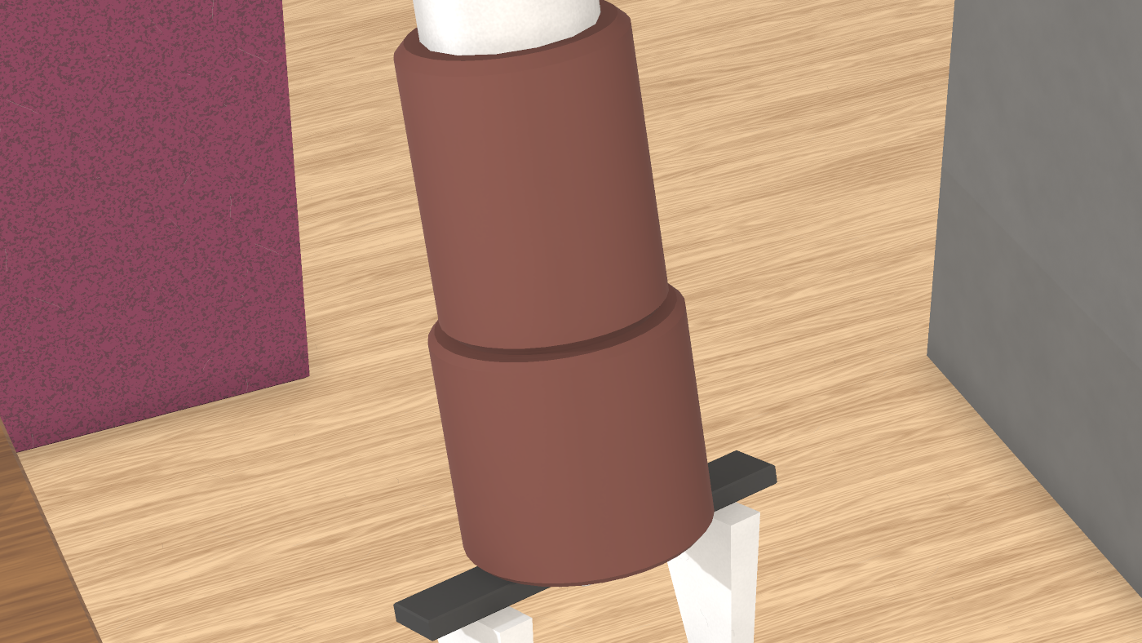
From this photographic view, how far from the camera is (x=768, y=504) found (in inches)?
98.16

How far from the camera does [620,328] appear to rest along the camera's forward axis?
2.458 ft

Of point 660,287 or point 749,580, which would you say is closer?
point 660,287

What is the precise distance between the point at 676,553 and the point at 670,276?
6.535ft

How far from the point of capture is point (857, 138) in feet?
9.671

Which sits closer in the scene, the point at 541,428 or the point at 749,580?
the point at 541,428

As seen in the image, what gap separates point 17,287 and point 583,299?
1777 millimetres

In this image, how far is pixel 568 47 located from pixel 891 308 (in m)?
2.015

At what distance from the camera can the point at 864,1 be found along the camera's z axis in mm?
3164

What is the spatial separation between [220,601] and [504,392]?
5.528 feet

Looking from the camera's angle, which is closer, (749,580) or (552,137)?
(552,137)

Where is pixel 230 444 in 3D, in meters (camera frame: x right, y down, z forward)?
(-0.292, 0.105, 2.564)

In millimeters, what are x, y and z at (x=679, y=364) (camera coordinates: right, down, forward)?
(28, 11, 763)

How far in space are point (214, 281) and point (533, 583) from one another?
5.886 ft

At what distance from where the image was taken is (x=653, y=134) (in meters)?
2.957

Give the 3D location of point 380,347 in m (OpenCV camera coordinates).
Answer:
(-0.170, 0.023, 2.675)

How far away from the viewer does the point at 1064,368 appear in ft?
7.931

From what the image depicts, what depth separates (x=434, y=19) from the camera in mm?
731

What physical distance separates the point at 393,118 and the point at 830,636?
0.858 meters

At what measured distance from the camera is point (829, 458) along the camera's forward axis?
2542 millimetres

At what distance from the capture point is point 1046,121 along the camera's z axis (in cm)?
234.5
